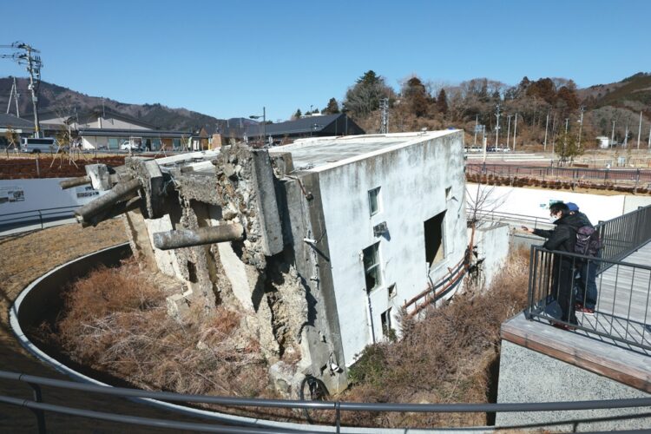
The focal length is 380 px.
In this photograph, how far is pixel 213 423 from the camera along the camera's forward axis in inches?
264

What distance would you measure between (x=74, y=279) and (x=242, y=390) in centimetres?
939

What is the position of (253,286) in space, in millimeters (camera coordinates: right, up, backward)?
(-1721, -1639, -9125)

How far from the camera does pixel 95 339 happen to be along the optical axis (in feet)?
35.2

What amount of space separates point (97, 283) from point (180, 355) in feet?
18.5

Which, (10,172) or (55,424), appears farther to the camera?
(10,172)

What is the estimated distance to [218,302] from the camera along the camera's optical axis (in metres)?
11.9

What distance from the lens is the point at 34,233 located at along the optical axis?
55.9 feet

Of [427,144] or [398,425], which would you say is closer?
[398,425]

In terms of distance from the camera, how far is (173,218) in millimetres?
12523

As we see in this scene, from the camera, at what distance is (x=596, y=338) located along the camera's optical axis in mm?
5059

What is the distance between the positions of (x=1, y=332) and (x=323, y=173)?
914 centimetres

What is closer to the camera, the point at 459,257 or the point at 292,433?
the point at 292,433

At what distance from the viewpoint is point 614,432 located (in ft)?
7.52

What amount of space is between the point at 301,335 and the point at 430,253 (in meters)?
8.42

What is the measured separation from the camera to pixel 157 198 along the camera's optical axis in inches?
430

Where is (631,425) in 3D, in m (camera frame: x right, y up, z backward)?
(3.52, -2.40, -4.41)

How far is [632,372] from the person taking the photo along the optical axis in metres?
4.35

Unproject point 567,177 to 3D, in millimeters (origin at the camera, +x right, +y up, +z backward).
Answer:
(19731, 3224, -31359)

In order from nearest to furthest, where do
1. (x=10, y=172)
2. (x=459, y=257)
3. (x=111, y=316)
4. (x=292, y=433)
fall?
(x=292, y=433), (x=111, y=316), (x=459, y=257), (x=10, y=172)

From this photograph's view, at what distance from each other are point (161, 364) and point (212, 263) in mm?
3055

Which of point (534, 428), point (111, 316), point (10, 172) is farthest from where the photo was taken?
point (10, 172)

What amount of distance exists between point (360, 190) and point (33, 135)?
56.4 metres
